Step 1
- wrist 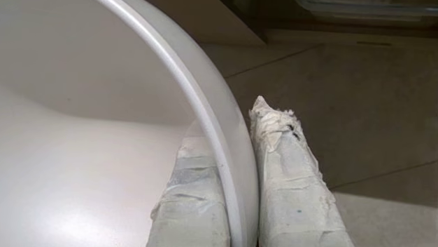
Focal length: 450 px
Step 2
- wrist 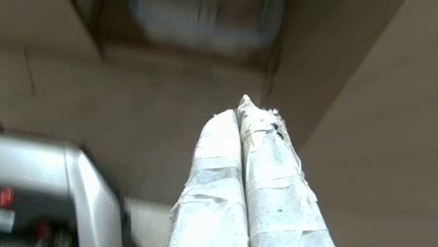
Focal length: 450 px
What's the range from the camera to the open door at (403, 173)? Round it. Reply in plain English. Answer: It's about 0.39 metres away.
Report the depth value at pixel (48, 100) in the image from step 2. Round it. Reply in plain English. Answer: Roughly 1.13 metres.
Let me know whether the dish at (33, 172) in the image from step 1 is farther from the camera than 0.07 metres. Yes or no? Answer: yes
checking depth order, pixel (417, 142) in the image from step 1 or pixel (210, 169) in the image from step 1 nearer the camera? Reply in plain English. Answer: Pixel (210, 169) in the image from step 1, I think.
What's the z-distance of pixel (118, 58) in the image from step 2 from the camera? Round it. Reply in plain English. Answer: It's about 1.07 metres away.
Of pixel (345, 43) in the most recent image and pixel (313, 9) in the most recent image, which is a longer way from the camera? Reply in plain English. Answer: Pixel (313, 9) in the most recent image sits farther back.
